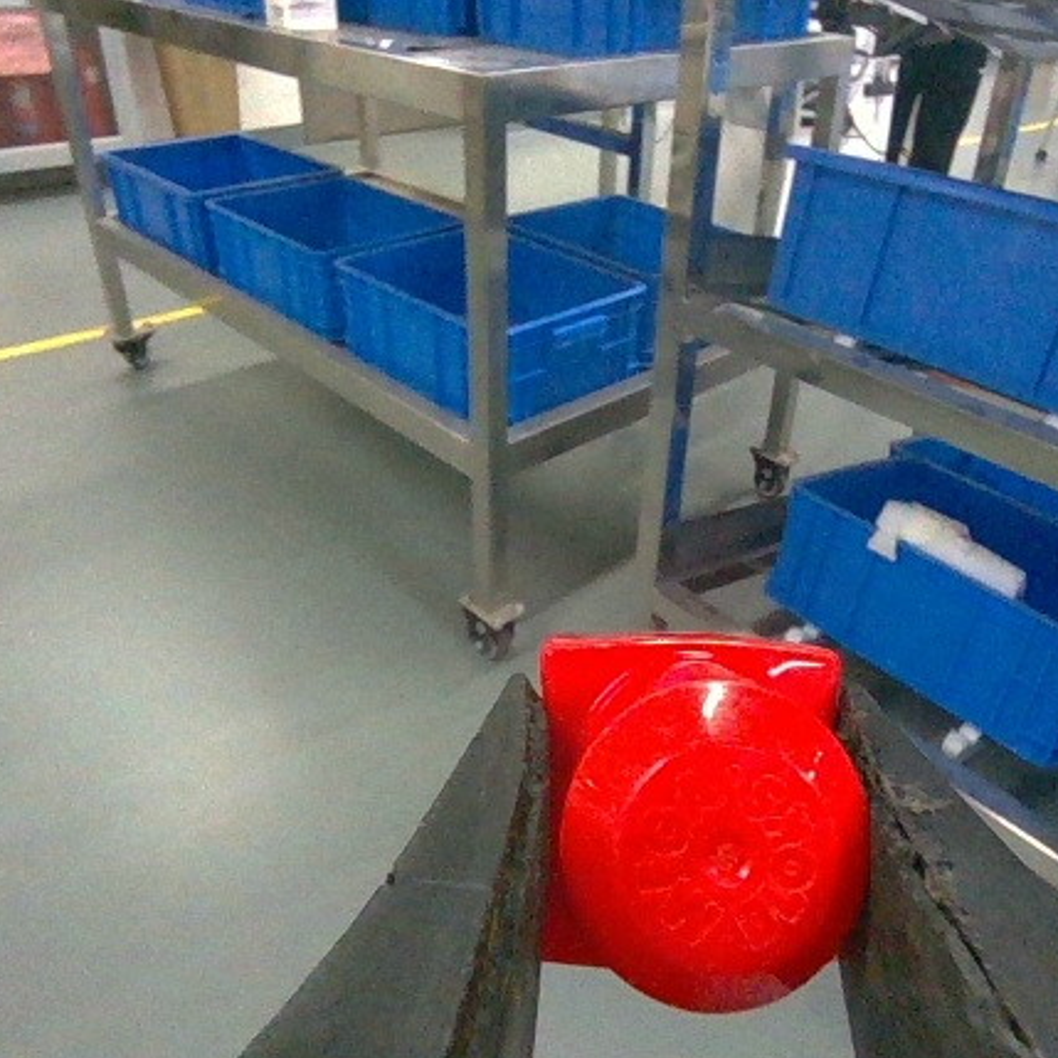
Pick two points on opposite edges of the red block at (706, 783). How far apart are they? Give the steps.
Physical span: about 3.3 cm
Edges: (705, 636), (708, 1011)
Span in pixels = sqrt((708 - 705)^2 + (1011 - 636)^2) = 375 px
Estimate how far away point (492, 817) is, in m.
0.07
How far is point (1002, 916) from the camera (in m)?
0.07
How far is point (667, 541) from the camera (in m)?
1.32
